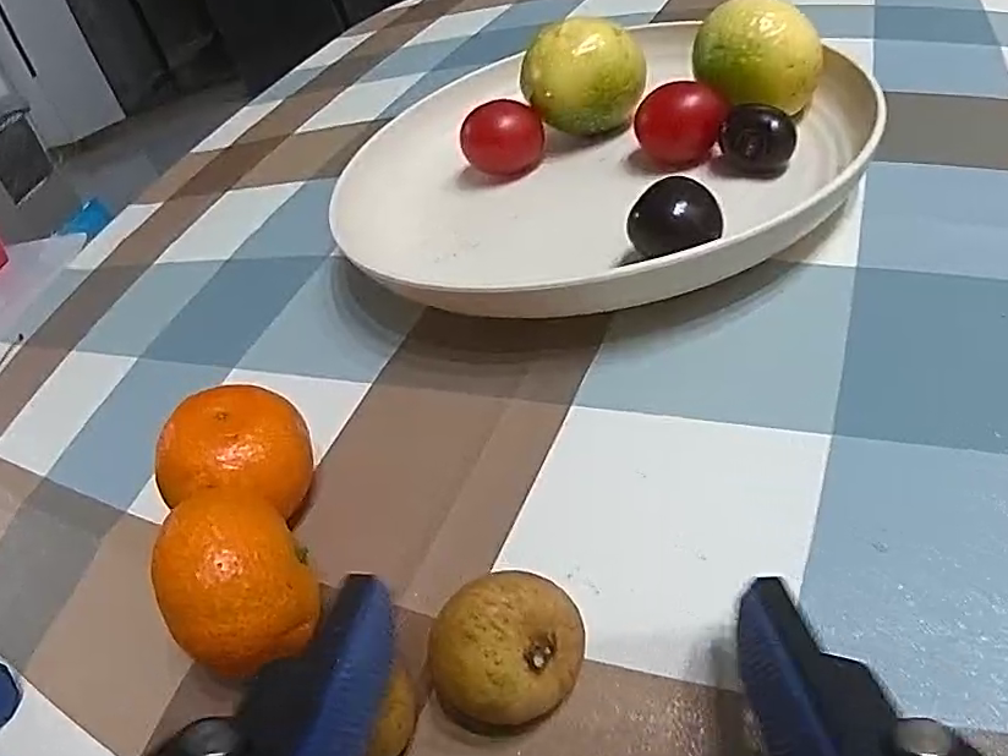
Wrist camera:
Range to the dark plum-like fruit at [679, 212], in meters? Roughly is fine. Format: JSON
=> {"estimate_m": 0.20}
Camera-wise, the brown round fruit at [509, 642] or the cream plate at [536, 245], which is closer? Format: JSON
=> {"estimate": "brown round fruit"}
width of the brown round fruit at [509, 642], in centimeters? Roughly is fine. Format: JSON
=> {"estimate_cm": 3}
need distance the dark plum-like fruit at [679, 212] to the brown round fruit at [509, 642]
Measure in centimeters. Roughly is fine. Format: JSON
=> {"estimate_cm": 13}
